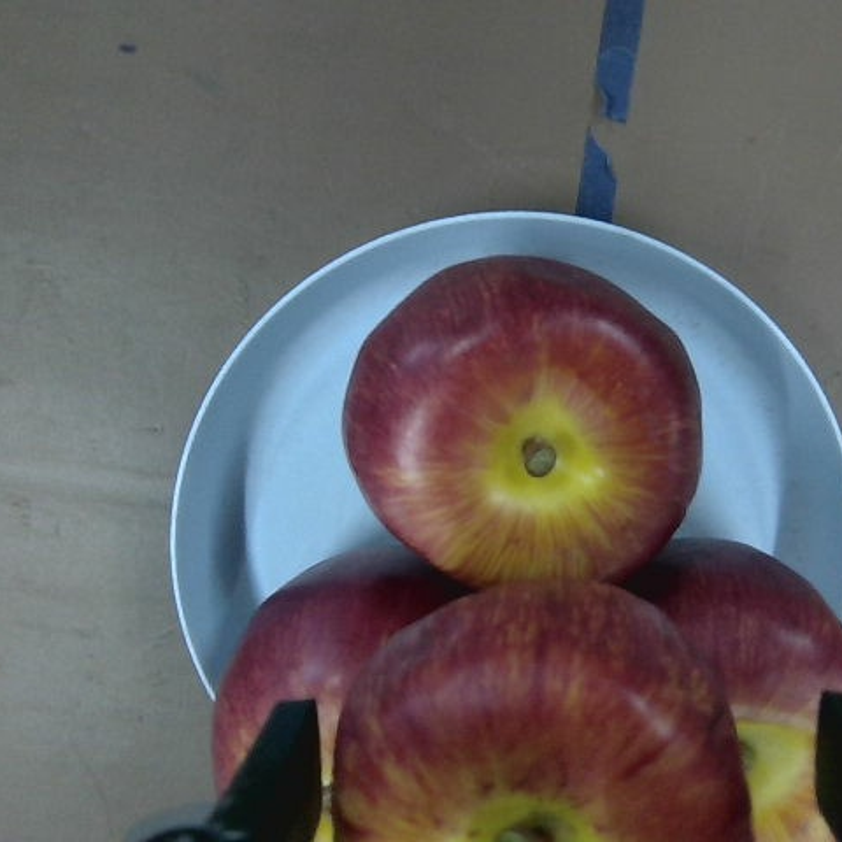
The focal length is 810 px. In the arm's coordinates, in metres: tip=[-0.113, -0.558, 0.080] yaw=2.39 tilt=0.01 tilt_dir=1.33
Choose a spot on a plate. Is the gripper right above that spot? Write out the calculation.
Plate: at (274, 476)
Where the gripper would land: (545, 590)
Offset right in the image ≈ -0.074 m
Offset up in the image ≈ 0.039 m
Image right, in the arm's axes = (cos(yaw), sin(yaw)) = (cos(2.39), sin(2.39)) = (-0.731, 0.683)
Image up, in the arm's axes = (-sin(yaw), cos(yaw)) = (-0.683, -0.731)
Move = offset right × image right + offset up × image up = -0.074 × (-0.731, 0.683) + 0.039 × (-0.683, -0.731) = (0.027, -0.079) m
Goal = tip + move = (-0.113, -0.558) + (0.027, -0.079) = (-0.086, -0.637) m
Distance to move = √(0.027² + (-0.079)²) = 0.083 m
Lined up (within 0.02 m)? 0.083 ≥ 0.02, so no
